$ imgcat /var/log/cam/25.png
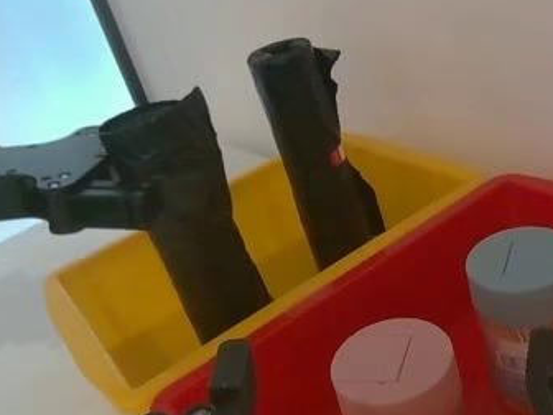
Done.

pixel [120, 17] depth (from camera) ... 92 cm
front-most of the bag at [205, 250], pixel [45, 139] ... the bag at [205, 250]
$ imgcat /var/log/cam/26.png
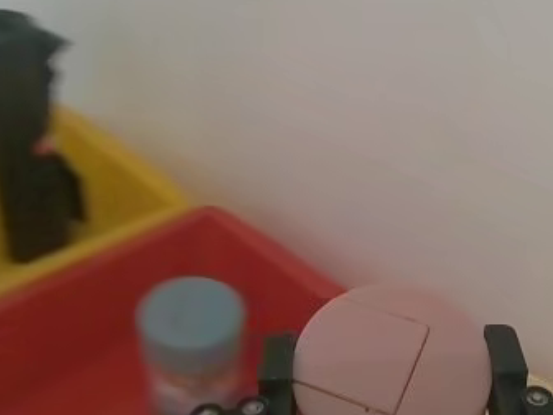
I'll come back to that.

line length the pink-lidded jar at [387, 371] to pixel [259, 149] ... 27 cm
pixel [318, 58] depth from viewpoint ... 35 cm
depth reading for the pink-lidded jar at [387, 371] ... 16 cm
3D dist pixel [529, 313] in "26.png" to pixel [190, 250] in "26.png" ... 21 cm
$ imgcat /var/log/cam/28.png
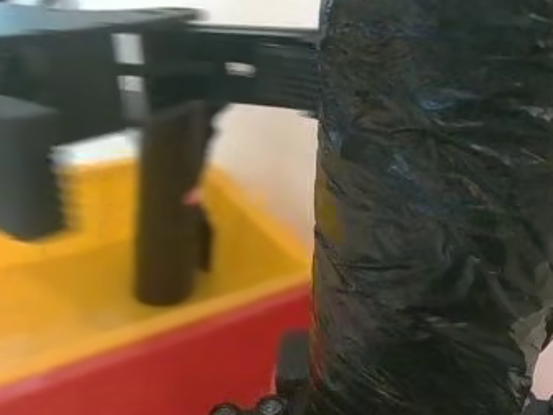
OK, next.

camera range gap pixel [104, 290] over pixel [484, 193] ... 39 cm
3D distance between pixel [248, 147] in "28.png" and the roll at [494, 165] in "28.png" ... 45 cm
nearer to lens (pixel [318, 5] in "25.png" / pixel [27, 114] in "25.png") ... pixel [318, 5] in "25.png"
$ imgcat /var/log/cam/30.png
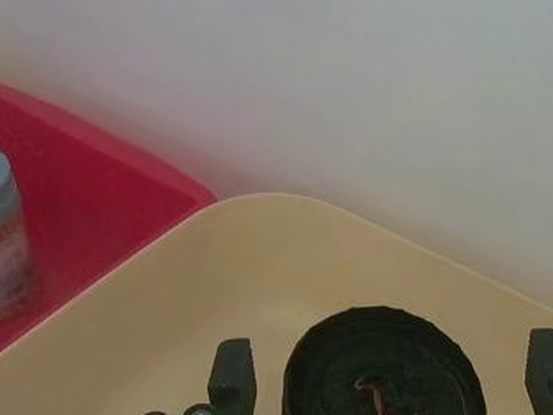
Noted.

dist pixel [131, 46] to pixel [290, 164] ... 11 cm
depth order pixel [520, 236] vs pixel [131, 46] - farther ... pixel [131, 46]
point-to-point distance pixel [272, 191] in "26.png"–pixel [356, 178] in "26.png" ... 8 cm
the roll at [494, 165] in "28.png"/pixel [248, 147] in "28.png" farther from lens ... pixel [248, 147] in "28.png"
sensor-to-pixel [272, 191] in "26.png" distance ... 42 cm
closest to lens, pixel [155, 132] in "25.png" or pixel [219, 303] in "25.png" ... pixel [155, 132] in "25.png"
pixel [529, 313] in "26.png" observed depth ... 31 cm
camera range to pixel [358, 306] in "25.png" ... 33 cm
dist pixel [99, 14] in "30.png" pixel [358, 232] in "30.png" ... 19 cm
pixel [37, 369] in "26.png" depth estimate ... 37 cm
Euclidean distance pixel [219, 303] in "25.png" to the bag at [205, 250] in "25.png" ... 4 cm
